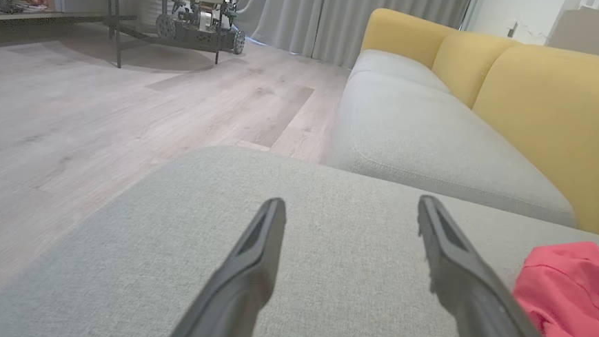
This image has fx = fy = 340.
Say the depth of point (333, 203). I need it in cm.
41.4 centimeters.
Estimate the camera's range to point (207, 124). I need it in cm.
152.9 centimeters.
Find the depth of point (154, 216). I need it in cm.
35.9 centimeters.
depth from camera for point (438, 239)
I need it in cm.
8.0 centimeters.
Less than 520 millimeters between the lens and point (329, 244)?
Yes.
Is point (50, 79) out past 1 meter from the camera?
Yes.
